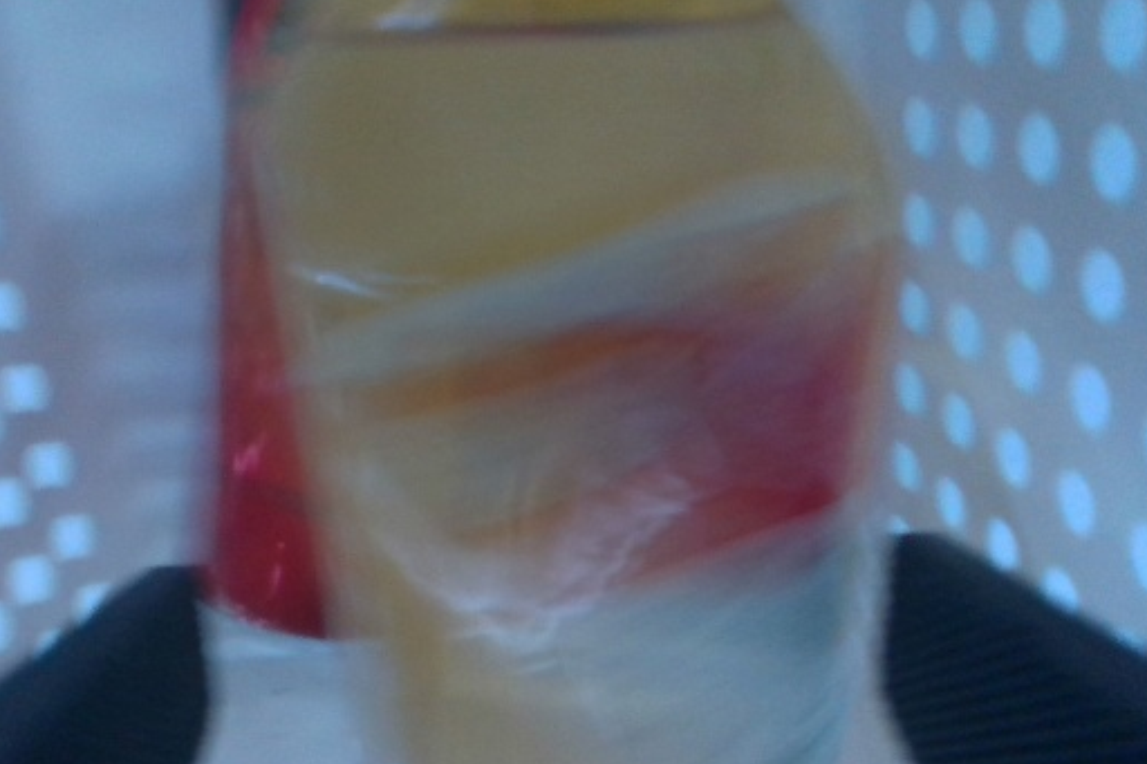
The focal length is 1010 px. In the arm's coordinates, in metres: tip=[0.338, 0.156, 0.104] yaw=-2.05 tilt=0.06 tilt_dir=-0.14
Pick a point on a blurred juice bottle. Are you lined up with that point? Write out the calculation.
Blurred juice bottle: pixel (565, 359)
Where the gripper would land: (529, 347)
Gap right in the picture ≈ 0.007 m
Gap up in the picture ≈ -0.003 m
Picture right, in the arm's axes = (cos(yaw), sin(yaw)) = (cos(-2.05), sin(-2.05)) = (-0.461, -0.887)
Picture up, in the arm's axes = (-sin(yaw), cos(yaw)) = (0.887, -0.461)
Move = gap right * picture right + gap up * picture up = 0.007 * (-0.461, -0.887) + (-0.003) * (0.887, -0.461) = (-0.006, -0.005) m
New position = tip + move = (0.338, 0.156) + (-0.006, -0.005) = (0.332, 0.151) m
Distance to move = sqrt((-0.006)^2 + (-0.005)^2) = 0.008 m
Lined up (within 0.02 m)? 0.008 < 0.02, so yes
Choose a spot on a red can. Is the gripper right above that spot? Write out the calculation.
Red can: pixel (267, 469)
Where the gripper would land: (529, 347)
Gap right in the picture ≈ -0.060 m
Gap up in the picture ≈ -0.022 m
Picture right, in the arm's axes = (cos(yaw), sin(yaw)) = (cos(-2.05), sin(-2.05)) = (-0.461, -0.887)
Picture up, in the arm's axes = (-sin(yaw), cos(yaw)) = (0.887, -0.461)
Move = gap right * picture right + gap up * picture up = -0.060 * (-0.461, -0.887) + (-0.022) * (0.887, -0.461) = (0.008, 0.063) m
New position = tip + move = (0.338, 0.156) + (0.008, 0.063) = (0.346, 0.219) m
Distance to move = sqrt(0.008^2 + 0.063^2) = 0.064 m
Lined up (within 0.02 m)? 0.064 >= 0.02, so no
